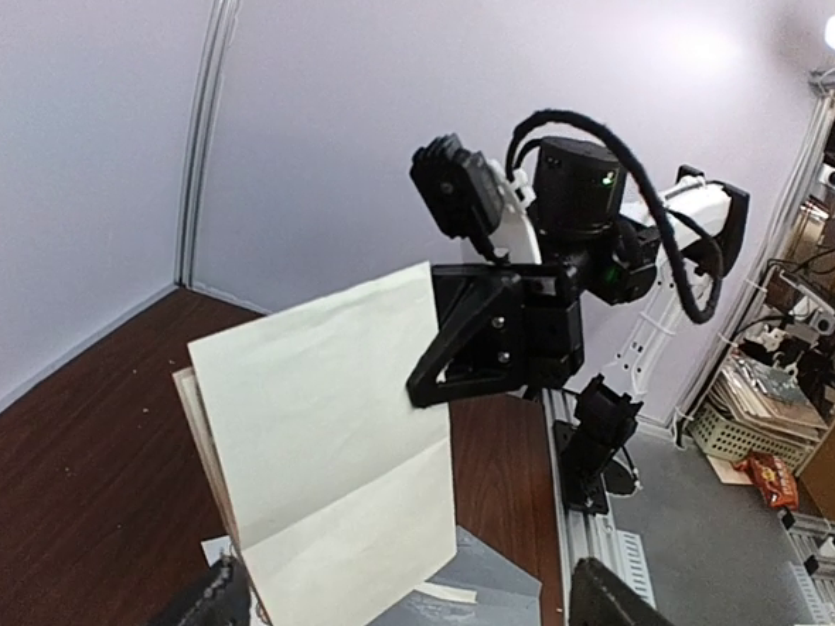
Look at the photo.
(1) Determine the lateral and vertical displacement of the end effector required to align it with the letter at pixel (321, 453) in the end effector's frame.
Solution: Left by 1.4 in, then down by 1.2 in.
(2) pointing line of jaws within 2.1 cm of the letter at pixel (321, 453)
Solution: No.
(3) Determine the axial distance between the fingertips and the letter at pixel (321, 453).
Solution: Around 3.5 in.
